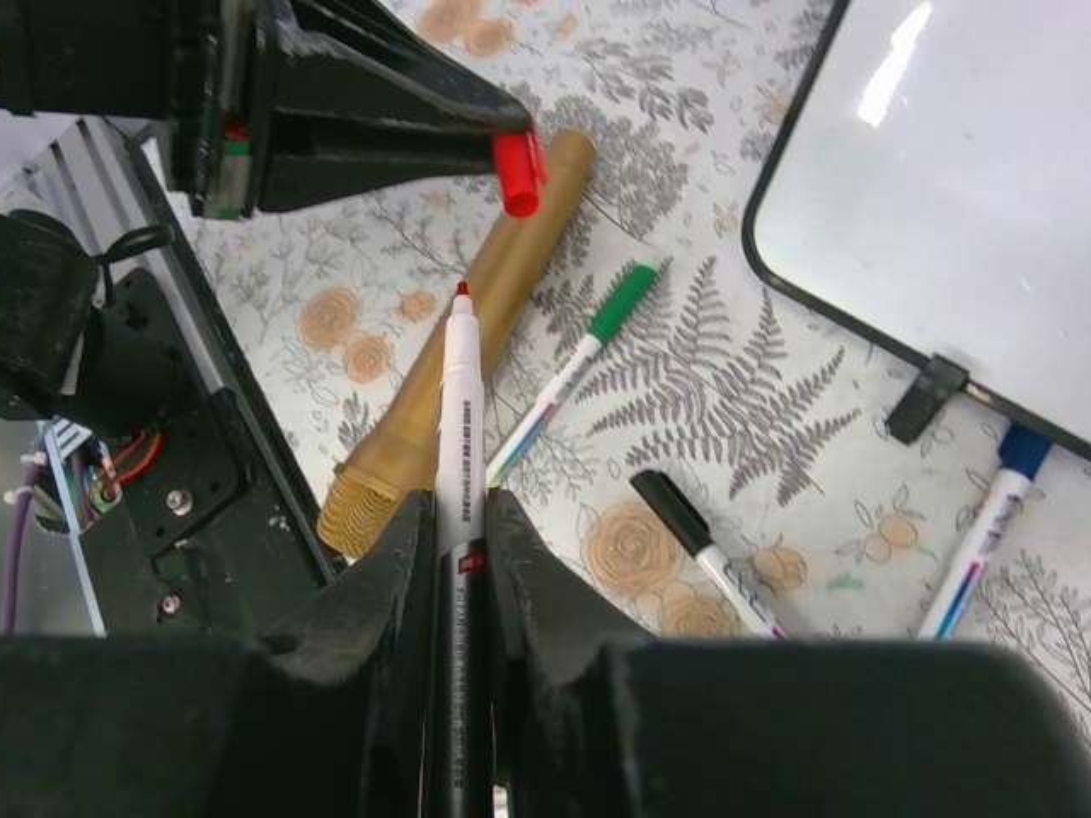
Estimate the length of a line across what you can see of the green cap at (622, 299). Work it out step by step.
True span: about 4.1 cm
Edge pixels: (595, 335), (649, 267)
Span in pixels = sqrt((649 - 595)^2 + (335 - 267)^2) = 87 px
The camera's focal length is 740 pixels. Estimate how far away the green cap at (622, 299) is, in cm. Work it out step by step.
Distance = focal length * true span / span in pixels = 740 * 4.1 / 87 = 34.9 cm
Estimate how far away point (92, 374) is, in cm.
38.1
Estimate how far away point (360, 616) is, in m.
0.08
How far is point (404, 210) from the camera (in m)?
0.43
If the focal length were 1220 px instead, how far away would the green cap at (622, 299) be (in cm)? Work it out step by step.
Distance = focal length * true span / span in pixels = 1220 * 4.1 / 87 = 57.5 cm
